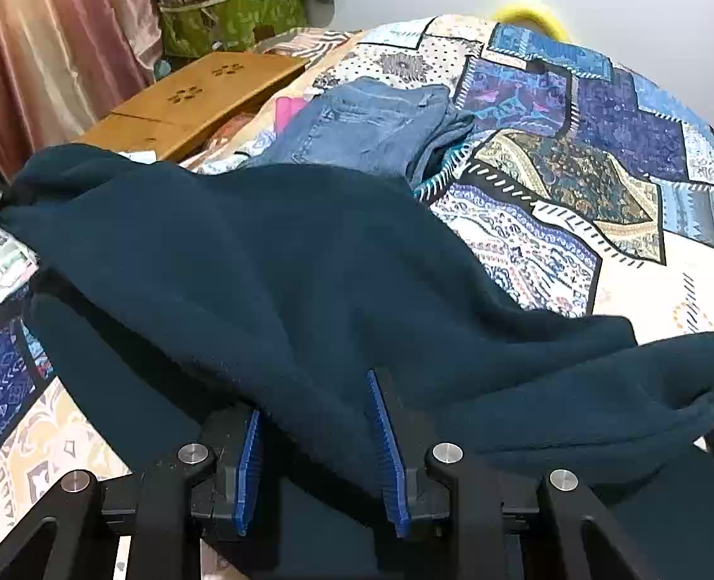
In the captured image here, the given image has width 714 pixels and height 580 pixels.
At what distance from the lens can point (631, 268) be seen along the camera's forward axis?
1.020 feet

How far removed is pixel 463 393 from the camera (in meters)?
0.163

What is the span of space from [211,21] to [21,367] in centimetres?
163.6

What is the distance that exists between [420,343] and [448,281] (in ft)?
0.150

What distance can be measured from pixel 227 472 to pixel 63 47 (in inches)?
70.57

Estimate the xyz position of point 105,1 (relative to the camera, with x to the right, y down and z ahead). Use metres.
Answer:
(-1.019, -1.239, 1.053)

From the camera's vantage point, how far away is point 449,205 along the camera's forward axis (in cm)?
34.3

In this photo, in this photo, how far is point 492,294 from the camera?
0.202 metres

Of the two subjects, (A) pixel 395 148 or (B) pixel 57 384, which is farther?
(A) pixel 395 148

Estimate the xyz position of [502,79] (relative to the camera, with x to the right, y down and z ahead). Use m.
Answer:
(0.265, -0.364, 0.581)

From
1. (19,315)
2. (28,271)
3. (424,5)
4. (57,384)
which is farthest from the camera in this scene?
(424,5)

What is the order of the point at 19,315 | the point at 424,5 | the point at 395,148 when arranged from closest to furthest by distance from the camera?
the point at 19,315 → the point at 395,148 → the point at 424,5

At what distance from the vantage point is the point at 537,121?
19.53 inches

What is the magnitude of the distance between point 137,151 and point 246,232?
19.90 inches

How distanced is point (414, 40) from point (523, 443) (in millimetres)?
747

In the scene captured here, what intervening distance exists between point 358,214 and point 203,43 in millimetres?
1666

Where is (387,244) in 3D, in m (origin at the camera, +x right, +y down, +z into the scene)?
(0.018, -0.026, 0.220)

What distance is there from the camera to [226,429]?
0.271 ft

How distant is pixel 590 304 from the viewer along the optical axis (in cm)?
28.2

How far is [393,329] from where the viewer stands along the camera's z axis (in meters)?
0.179

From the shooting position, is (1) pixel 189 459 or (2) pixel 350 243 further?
(2) pixel 350 243

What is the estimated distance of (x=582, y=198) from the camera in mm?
348
